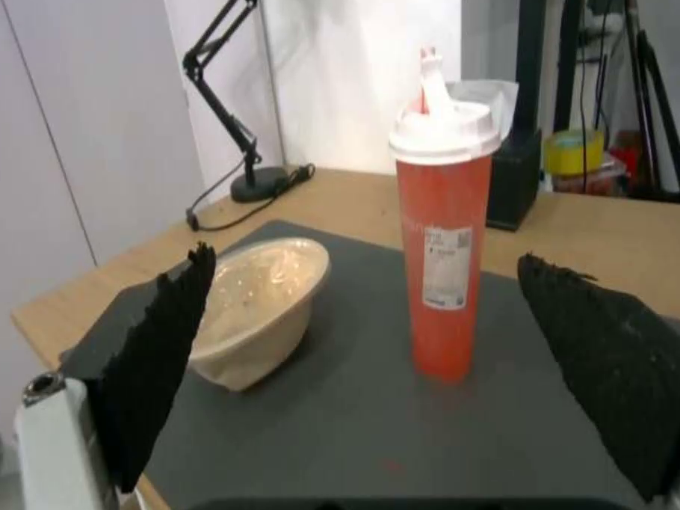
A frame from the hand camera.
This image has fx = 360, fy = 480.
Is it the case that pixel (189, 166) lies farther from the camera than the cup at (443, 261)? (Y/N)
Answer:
Y.
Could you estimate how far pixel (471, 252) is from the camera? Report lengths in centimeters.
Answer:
~30.2cm.
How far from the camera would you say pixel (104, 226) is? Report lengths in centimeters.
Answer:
~105.6cm.
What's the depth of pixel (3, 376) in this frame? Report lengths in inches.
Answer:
~36.2in.
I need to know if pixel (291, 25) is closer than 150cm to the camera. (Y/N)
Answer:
Y.
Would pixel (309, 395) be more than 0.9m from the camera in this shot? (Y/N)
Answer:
N.
